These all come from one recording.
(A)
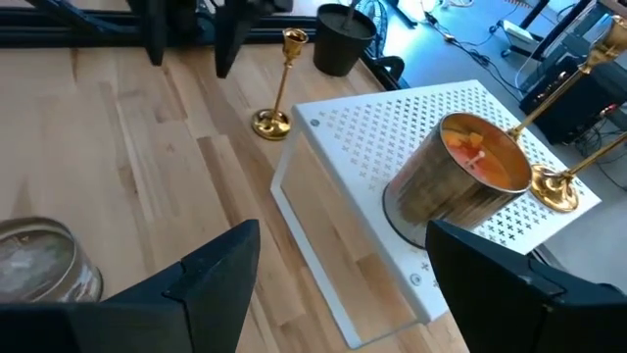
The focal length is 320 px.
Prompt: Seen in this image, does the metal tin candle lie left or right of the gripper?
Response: Right

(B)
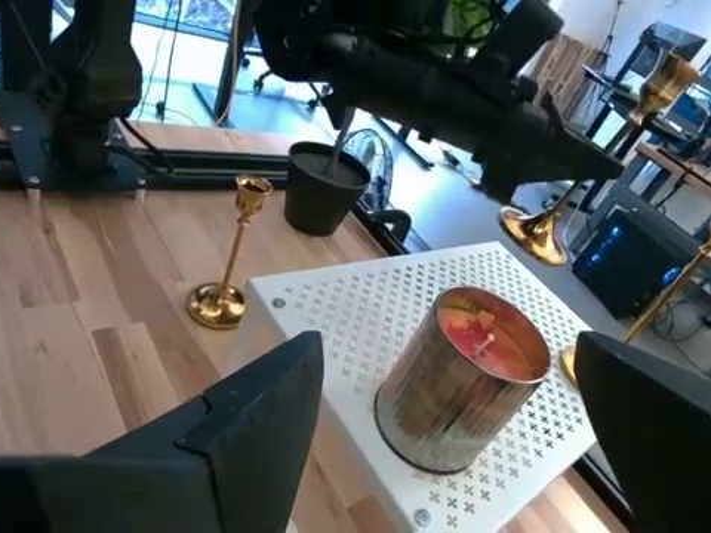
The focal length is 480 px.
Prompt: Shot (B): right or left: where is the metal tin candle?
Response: Right

